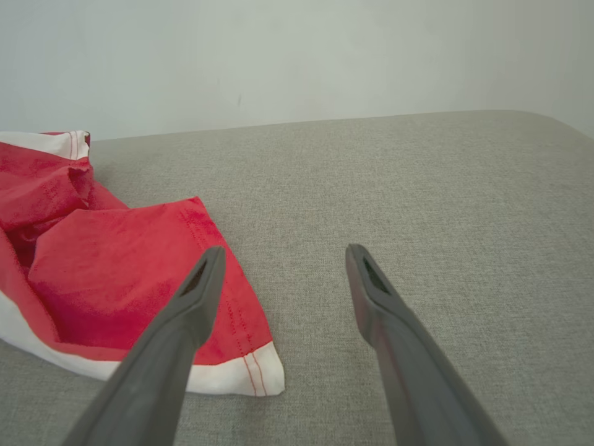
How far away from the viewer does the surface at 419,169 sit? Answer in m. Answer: About 0.281 m.
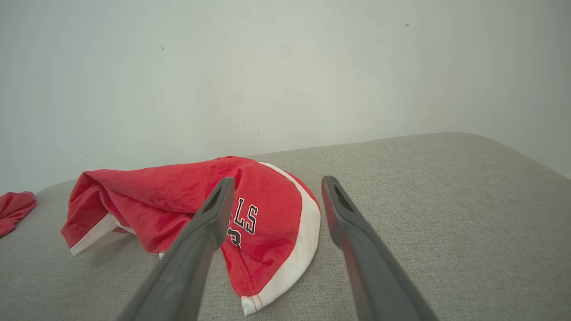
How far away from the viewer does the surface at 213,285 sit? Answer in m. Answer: About 0.202 m.
